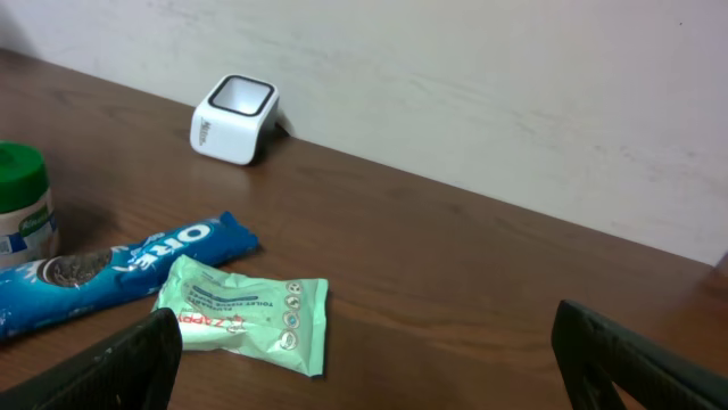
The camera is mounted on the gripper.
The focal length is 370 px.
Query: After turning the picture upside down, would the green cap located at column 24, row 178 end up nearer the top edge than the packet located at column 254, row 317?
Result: no
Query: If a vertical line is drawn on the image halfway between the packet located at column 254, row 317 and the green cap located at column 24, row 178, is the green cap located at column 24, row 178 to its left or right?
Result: left
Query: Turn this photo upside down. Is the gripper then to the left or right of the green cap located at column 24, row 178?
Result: left
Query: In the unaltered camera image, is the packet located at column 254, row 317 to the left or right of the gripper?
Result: left
